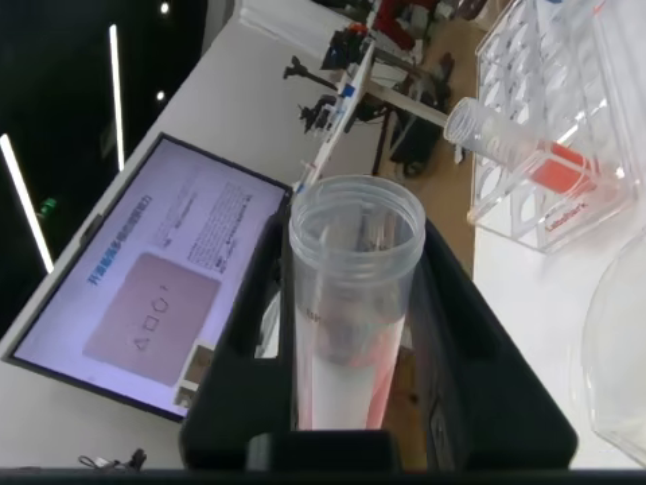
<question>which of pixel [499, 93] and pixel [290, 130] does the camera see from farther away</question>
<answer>pixel [290, 130]</answer>
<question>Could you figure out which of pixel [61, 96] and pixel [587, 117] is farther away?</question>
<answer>pixel [61, 96]</answer>
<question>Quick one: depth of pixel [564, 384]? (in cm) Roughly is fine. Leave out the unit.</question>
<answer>28</answer>
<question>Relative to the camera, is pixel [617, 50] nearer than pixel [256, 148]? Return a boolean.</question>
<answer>True</answer>
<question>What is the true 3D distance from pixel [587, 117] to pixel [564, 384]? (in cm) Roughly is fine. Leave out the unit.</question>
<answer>21</answer>
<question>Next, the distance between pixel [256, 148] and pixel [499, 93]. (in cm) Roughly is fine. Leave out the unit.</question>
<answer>368</answer>
